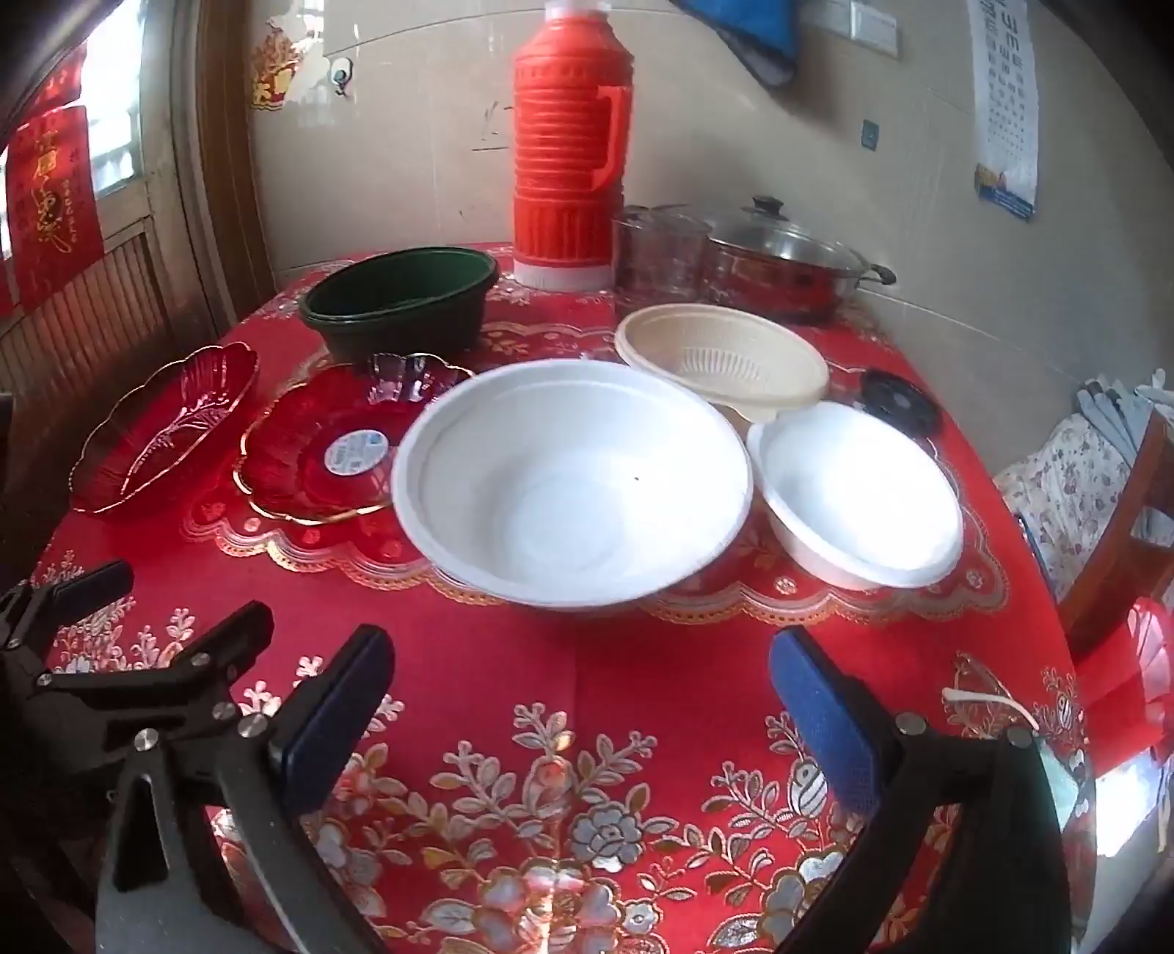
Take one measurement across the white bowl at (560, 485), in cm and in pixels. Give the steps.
Physical span ≈ 15.3 cm
Opposite edges: (392, 483), (753, 483)
Span in pixels = 753 - 392 = 361 px
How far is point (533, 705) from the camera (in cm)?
17.2
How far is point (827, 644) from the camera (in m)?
0.190
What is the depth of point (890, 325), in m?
0.620
